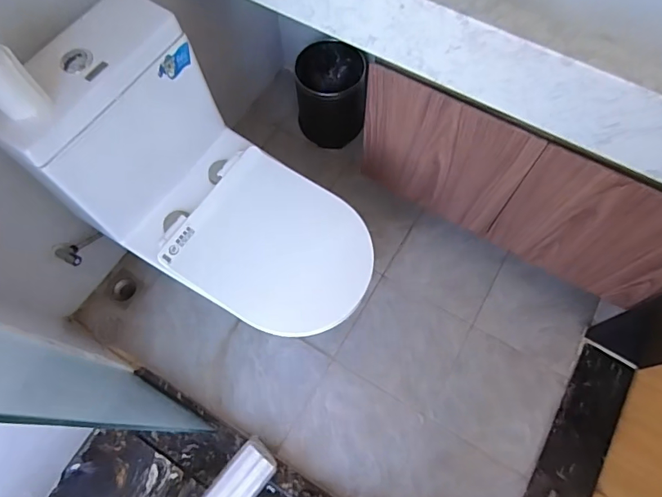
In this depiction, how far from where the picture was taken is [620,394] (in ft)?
3.82

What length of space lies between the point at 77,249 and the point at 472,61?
103.1 cm

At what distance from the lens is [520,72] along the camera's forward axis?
742mm

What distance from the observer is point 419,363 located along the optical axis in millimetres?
1239

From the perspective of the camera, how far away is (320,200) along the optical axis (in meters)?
1.01

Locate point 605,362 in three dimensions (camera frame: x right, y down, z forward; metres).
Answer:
(0.721, 0.299, 1.190)

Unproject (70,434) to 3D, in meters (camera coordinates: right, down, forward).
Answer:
(-0.650, 0.463, 1.130)

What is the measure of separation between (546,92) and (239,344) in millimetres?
969

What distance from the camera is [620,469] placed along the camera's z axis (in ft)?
3.91

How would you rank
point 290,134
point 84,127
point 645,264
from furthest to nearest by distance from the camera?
point 290,134
point 645,264
point 84,127

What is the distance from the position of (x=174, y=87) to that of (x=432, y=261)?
825mm

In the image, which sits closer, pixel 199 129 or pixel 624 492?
pixel 199 129

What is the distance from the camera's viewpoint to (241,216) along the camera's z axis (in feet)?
3.34

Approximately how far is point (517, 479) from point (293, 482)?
547 millimetres

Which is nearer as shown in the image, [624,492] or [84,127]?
[84,127]

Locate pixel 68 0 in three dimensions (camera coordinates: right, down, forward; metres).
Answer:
(-0.495, -0.468, 0.857)

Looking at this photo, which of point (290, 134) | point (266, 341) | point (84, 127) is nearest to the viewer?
point (84, 127)

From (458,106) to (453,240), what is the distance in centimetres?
55.7

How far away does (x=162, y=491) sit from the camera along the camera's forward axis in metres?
1.12

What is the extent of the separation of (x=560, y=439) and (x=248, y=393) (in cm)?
81.4

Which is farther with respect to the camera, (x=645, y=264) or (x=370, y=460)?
(x=370, y=460)

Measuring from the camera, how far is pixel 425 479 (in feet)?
3.70

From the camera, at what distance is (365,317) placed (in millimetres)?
1273
